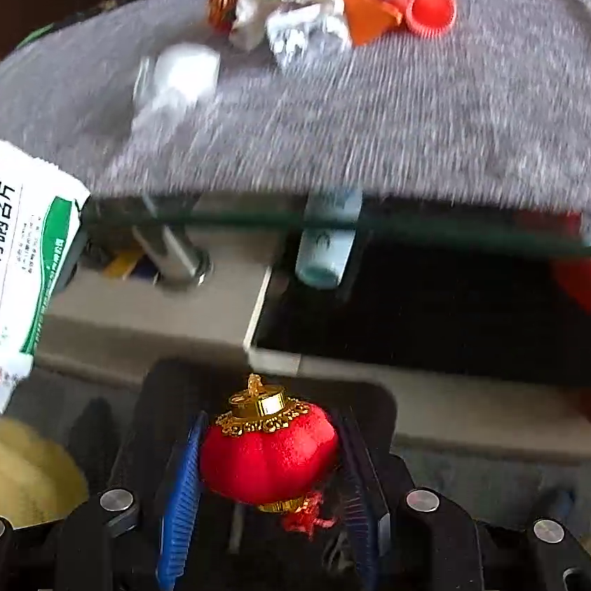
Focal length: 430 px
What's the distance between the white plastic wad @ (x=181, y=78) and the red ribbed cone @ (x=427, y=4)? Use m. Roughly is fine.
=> Roughly 0.16 m.
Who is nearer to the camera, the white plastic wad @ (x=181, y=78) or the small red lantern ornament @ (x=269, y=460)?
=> The small red lantern ornament.
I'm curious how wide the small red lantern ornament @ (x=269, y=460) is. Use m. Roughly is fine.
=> Roughly 0.03 m.
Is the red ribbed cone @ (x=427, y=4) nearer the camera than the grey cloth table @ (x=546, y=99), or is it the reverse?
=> The grey cloth table.
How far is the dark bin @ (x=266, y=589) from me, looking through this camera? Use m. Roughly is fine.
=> Roughly 0.23 m.
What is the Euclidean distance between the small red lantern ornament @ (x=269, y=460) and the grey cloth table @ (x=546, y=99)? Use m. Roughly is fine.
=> Roughly 0.21 m.
